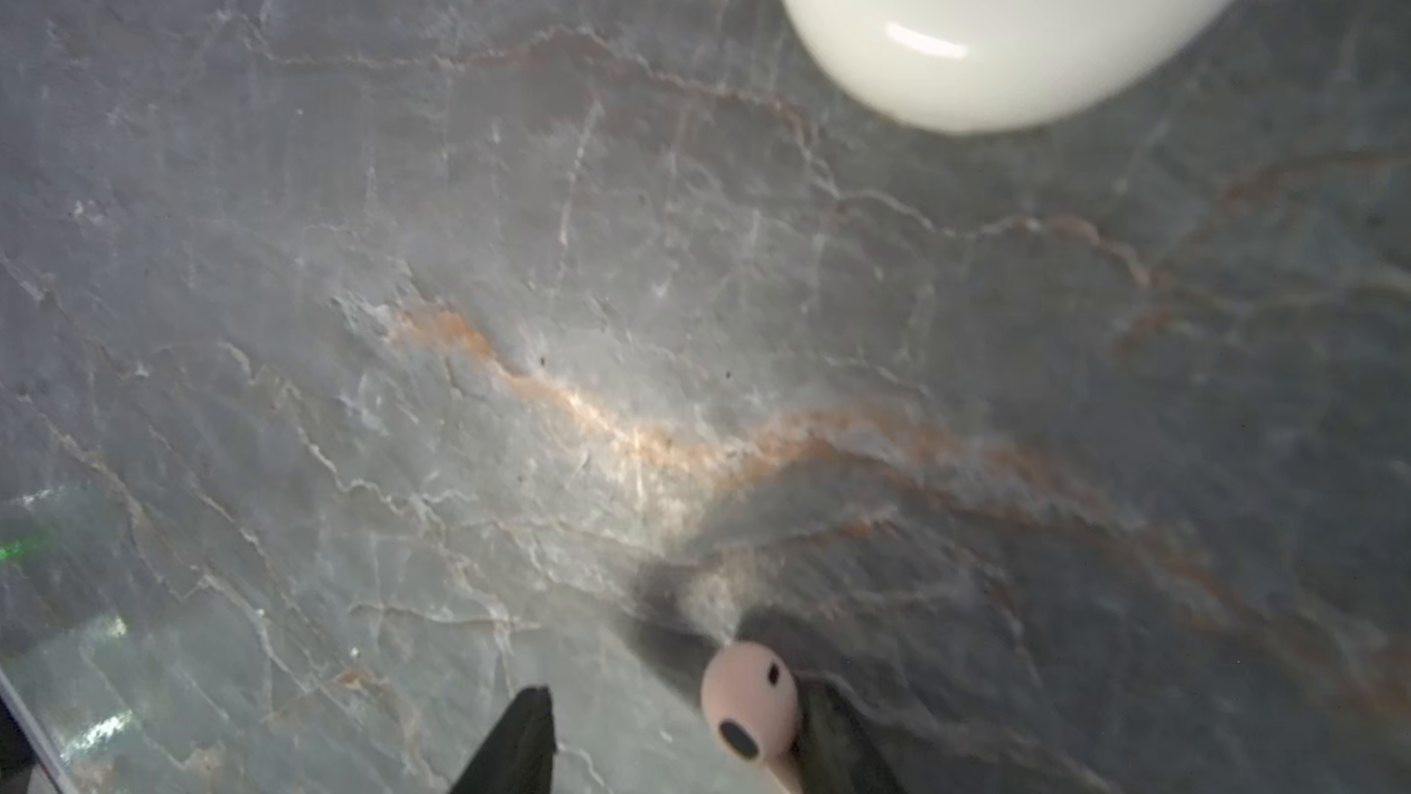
Operator: Can you estimate how wide the pale pink earbud at 747,683 actually is? No need to be exact.
Robot: 14mm
